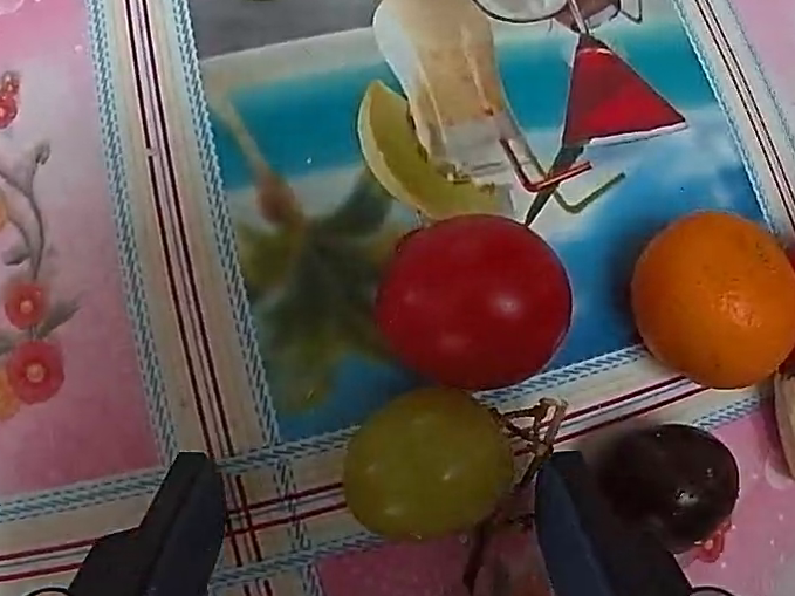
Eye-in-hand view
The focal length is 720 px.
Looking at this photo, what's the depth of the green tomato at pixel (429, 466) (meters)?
0.110
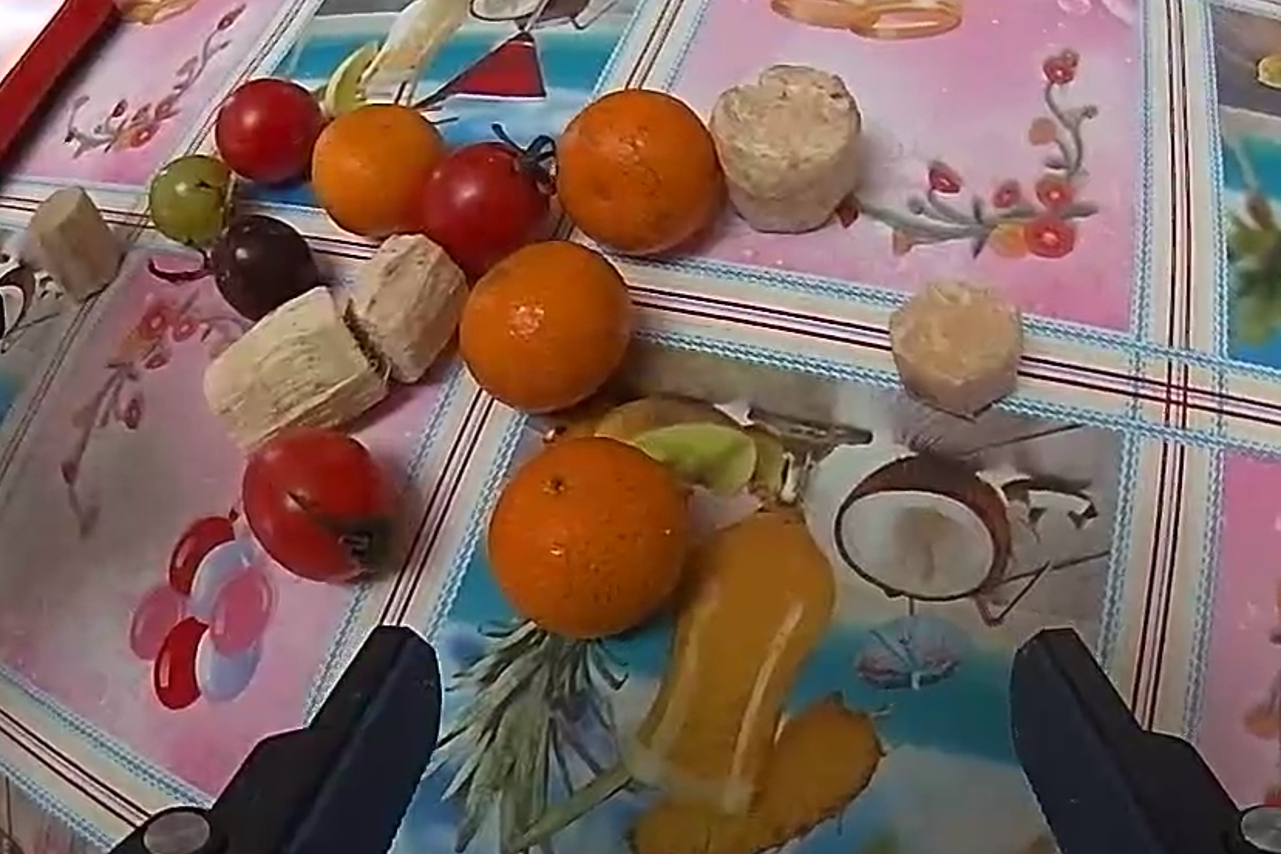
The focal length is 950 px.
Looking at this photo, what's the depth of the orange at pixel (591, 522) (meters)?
0.155
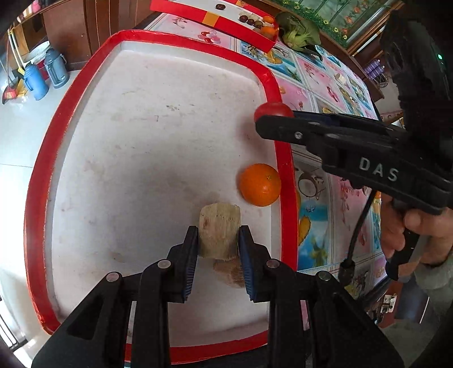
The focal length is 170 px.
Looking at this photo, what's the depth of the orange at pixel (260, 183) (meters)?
0.130
